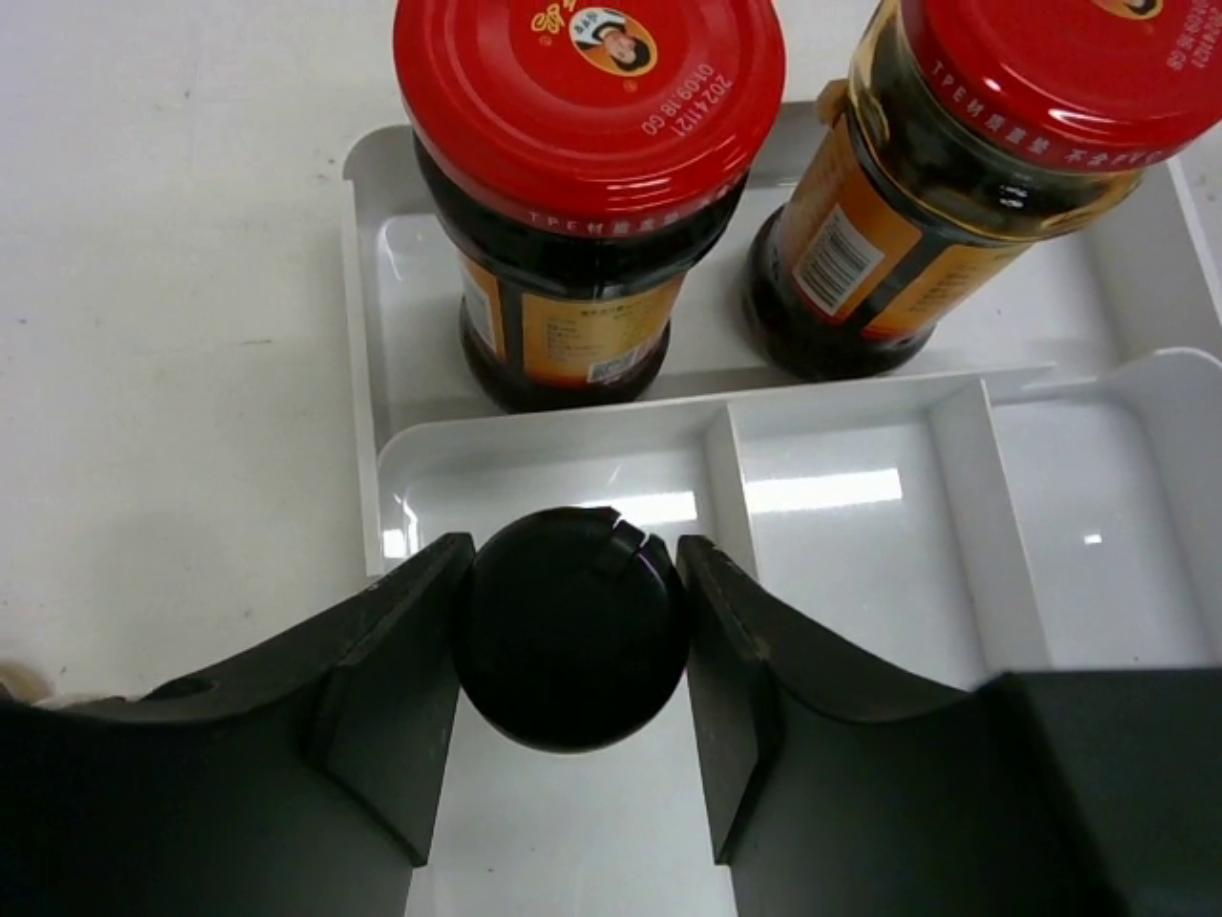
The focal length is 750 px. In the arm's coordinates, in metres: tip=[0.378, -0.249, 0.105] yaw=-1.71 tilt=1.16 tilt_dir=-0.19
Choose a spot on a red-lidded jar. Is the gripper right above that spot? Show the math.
Red-lidded jar: at (592, 134)
Where the gripper would land: (573, 552)
Error right in the picture ≈ -0.001 m
Error up in the picture ≈ 0.058 m
Picture right, in the arm's axes = (cos(yaw), sin(yaw)) = (cos(-1.71), sin(-1.71)) = (-0.139, -0.990)
Picture up, in the arm's axes = (-sin(yaw), cos(yaw)) = (0.990, -0.139)
Move = error right * picture right + error up * picture up = -0.001 * (-0.139, -0.990) + 0.058 * (0.990, -0.139) = (0.058, -0.007) m
Target = tip + move = (0.378, -0.249) + (0.058, -0.007) = (0.436, -0.256) m
Length of the move = sqrt(0.058^2 + (-0.007)^2) = 0.058 m
Lined up (within 0.02 m)? 0.058 >= 0.02, so no
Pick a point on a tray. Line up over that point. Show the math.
Tray: at (978, 524)
Where the gripper would land: (573, 552)
Error right in the picture ≈ 0.133 m
Error up in the picture ≈ 0.021 m
Picture right, in the arm's axes = (cos(yaw), sin(yaw)) = (cos(-1.71), sin(-1.71)) = (-0.139, -0.990)
Picture up, in the arm's axes = (-sin(yaw), cos(yaw)) = (0.990, -0.139)
Move = error right * picture right + error up * picture up = 0.133 * (-0.139, -0.990) + 0.021 * (0.990, -0.139) = (0.002, -0.135) m
Target = tip + move = (0.378, -0.249) + (0.002, -0.135) = (0.380, -0.384) m
Length of the move = sqrt(0.002^2 + (-0.135)^2) = 0.135 m
Lined up to begin with (within 0.02 m)? 0.135 >= 0.02, so no
